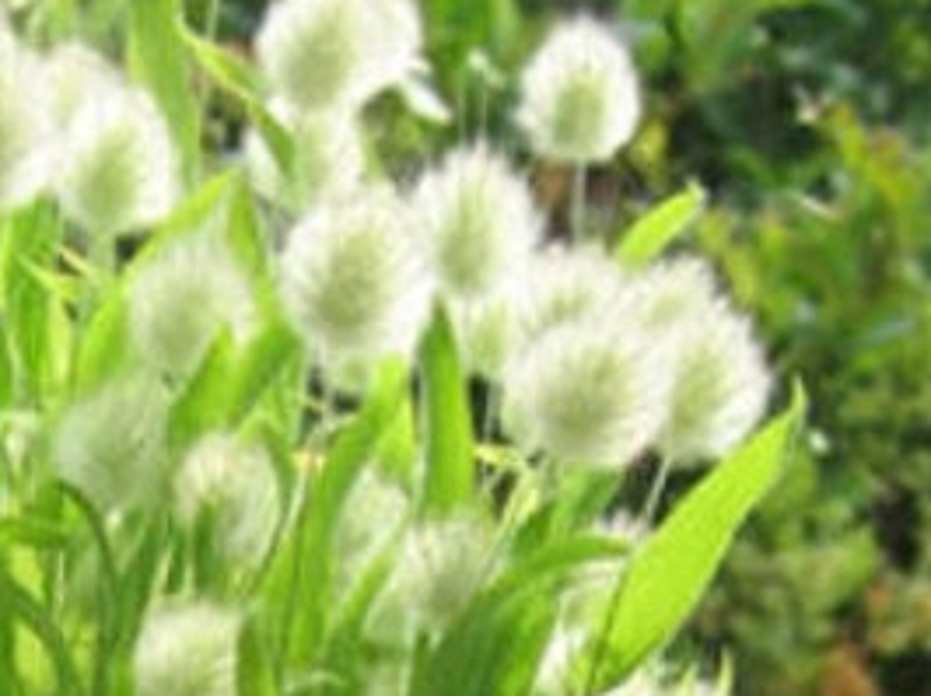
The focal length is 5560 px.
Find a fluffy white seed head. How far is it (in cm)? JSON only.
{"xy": [701, 361], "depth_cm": 79.7}
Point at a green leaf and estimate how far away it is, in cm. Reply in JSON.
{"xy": [155, 12], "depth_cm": 86.8}
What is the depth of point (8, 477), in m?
0.81
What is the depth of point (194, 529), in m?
0.78
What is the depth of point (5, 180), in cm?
76.5
